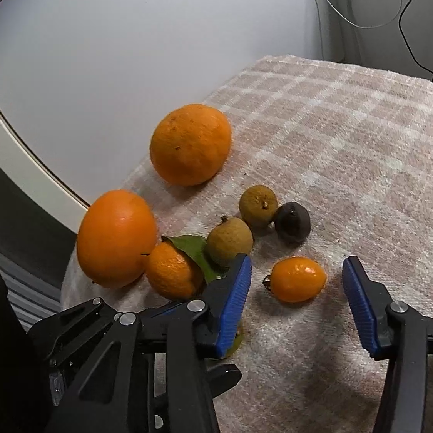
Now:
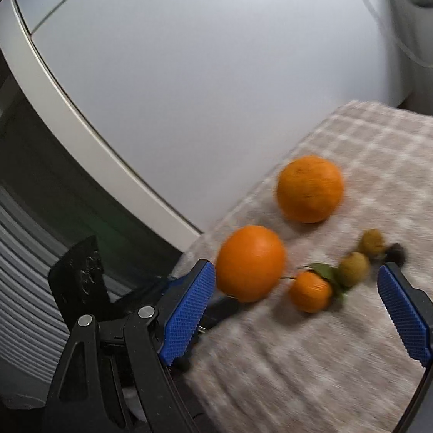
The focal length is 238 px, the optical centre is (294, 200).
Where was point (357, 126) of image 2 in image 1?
[265, 78]
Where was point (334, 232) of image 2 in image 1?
[216, 195]
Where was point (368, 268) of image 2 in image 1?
[255, 241]
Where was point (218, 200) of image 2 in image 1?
[110, 172]
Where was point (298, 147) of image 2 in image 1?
hidden
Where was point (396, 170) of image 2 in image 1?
[303, 117]
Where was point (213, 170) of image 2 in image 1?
[103, 137]
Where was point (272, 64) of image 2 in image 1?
[175, 17]
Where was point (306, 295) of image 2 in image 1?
[162, 279]
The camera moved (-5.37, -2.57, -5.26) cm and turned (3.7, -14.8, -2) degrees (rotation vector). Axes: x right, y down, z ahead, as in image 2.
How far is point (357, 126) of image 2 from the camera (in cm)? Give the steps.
Match in image 1: (265, 78)
Lens distortion: too large to triangulate
Depth ≈ 33.2 cm
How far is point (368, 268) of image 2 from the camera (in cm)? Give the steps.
Match in image 1: (255, 241)
Lens distortion: too large to triangulate
Depth ≈ 19.3 cm
